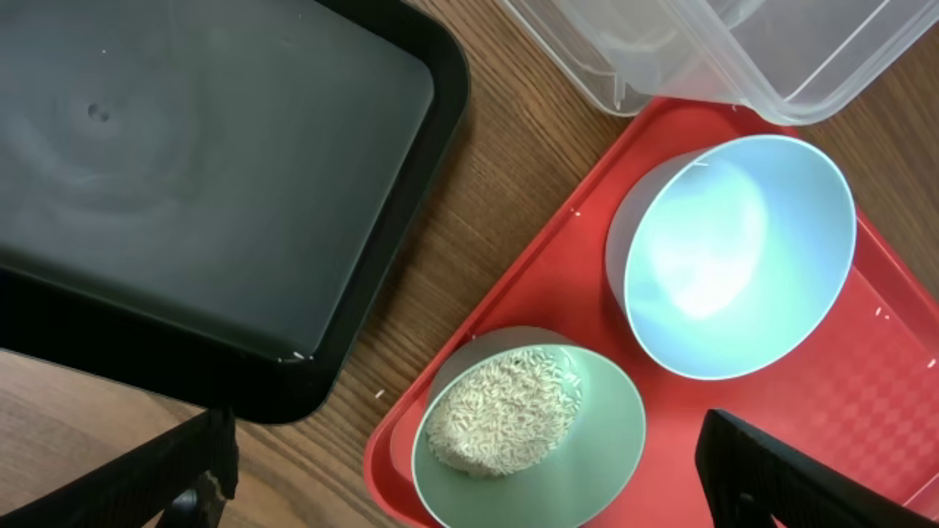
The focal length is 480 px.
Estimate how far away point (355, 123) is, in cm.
21.7
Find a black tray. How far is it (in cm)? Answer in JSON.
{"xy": [226, 131], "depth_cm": 20.9}
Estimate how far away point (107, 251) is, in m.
0.22
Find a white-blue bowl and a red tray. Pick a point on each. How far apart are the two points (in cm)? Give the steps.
White-blue bowl: pixel (735, 226), depth ~ 26.4 cm
Red tray: pixel (842, 398), depth ~ 32.2 cm
Gap in the image plane ~ 15.5 cm
Depth gap = 32.2 - 26.4 = 5.8 cm
Total distance = sqrt(gap in the image plane**2 + depth gap**2) = sqrt(15.5**2 + 5.8**2) = 16.5 cm
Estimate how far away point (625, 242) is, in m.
0.23
